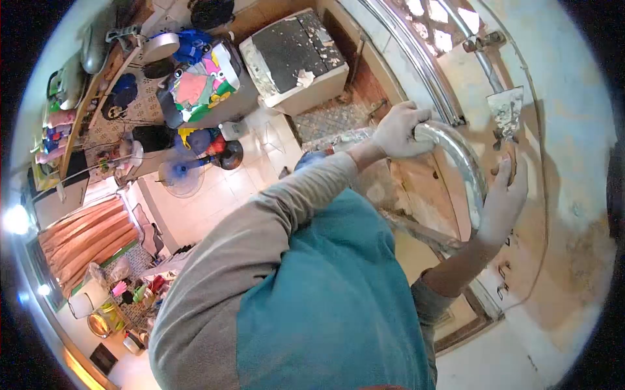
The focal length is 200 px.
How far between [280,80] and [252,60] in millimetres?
257

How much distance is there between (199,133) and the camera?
1558mm

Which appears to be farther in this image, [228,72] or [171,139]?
[171,139]

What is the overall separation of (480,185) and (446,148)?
0.070m

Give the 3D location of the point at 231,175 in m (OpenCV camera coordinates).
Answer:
(-0.981, -0.204, 2.144)

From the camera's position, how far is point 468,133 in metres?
0.535

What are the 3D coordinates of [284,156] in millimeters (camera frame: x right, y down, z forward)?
(-319, -361, 1933)

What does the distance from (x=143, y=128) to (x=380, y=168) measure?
187.1cm

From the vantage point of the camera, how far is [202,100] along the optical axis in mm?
1041

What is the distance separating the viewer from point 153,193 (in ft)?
6.640

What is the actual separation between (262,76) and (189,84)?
523 millimetres

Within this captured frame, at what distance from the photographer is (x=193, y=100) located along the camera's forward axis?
3.397 feet

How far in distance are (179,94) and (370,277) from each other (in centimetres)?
152.1

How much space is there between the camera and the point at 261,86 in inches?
41.83

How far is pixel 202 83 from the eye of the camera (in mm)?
998

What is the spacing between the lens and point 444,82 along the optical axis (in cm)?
52.9

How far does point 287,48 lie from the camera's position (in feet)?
3.163

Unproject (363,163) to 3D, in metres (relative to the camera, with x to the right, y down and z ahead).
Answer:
(0.078, -0.050, 0.327)

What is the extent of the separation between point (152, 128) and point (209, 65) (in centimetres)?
84.7
